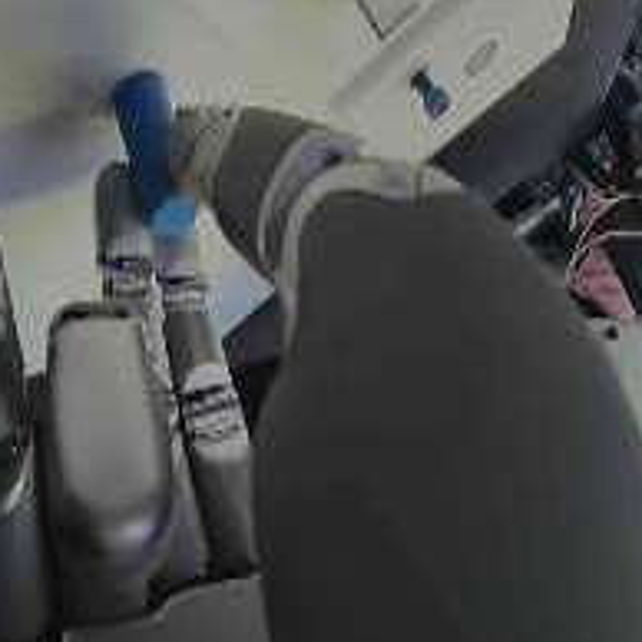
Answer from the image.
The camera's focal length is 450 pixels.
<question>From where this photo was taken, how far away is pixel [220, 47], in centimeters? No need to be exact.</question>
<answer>14</answer>
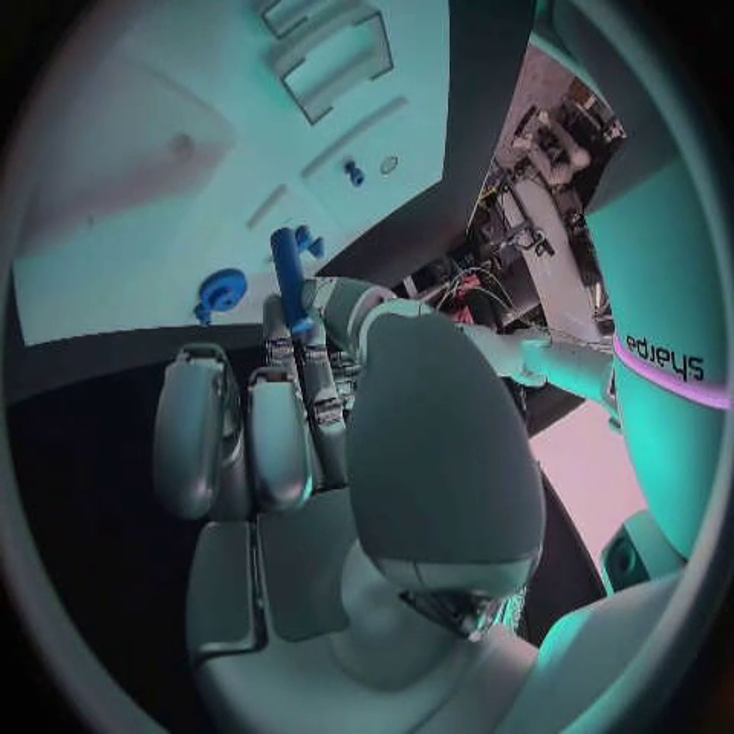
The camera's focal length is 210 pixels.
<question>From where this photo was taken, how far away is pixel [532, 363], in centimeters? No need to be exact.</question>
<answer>40</answer>
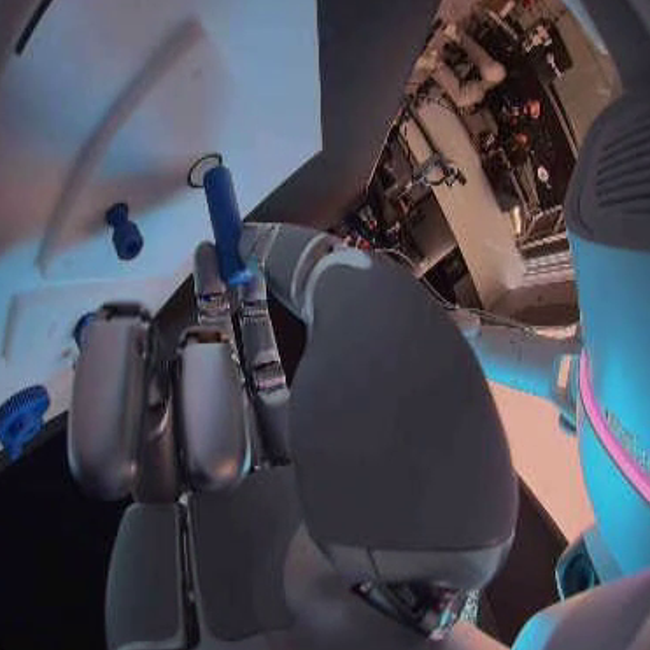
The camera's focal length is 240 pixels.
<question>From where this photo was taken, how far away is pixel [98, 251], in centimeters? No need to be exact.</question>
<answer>9</answer>
